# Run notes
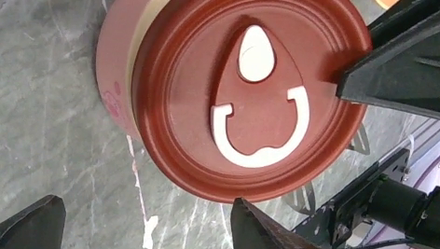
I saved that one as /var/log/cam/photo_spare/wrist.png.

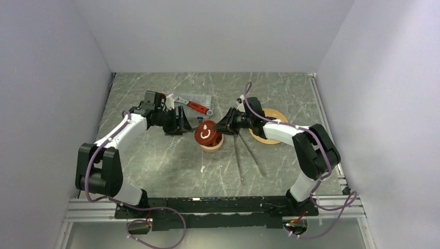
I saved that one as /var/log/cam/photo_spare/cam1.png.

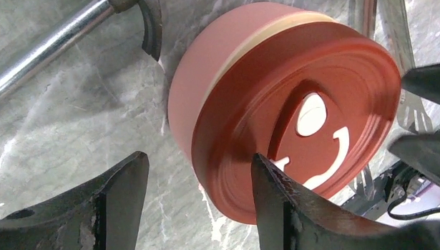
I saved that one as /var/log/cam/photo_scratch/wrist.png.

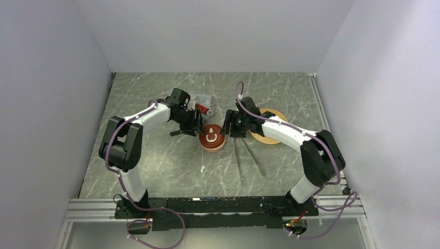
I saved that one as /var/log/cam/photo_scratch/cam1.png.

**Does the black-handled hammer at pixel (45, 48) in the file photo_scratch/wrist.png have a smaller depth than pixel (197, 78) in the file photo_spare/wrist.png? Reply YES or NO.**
YES

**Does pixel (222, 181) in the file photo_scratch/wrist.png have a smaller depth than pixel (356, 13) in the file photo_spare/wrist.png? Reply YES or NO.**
YES

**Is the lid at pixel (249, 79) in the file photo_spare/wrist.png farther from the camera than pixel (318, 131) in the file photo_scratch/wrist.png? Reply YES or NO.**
YES

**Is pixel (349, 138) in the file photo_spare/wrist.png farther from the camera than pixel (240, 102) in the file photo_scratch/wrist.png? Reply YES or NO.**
YES

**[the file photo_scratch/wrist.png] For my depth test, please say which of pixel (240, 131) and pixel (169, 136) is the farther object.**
pixel (169, 136)

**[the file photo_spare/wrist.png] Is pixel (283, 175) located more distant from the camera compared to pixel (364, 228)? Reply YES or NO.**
NO

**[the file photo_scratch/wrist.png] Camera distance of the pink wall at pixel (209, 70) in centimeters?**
about 14.2 cm

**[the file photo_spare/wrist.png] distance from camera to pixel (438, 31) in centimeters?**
about 19.0 cm

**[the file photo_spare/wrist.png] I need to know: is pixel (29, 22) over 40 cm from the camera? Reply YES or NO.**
NO

